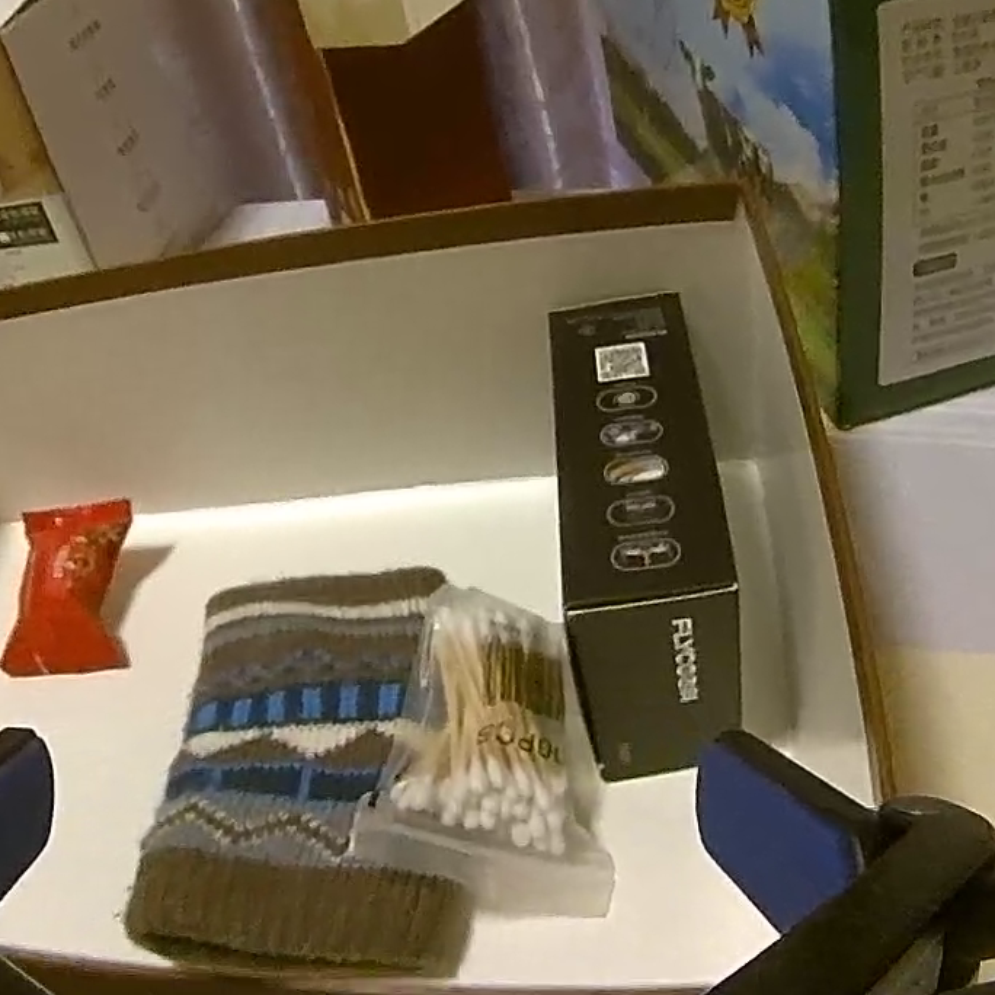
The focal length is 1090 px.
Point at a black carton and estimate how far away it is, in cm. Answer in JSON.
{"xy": [640, 509], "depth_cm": 27.6}
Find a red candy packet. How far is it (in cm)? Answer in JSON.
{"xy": [58, 634], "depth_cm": 39.1}
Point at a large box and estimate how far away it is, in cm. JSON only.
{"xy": [858, 5], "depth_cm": 27.6}
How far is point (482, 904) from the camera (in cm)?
28.4
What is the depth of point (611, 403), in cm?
30.9
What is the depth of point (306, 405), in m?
0.396
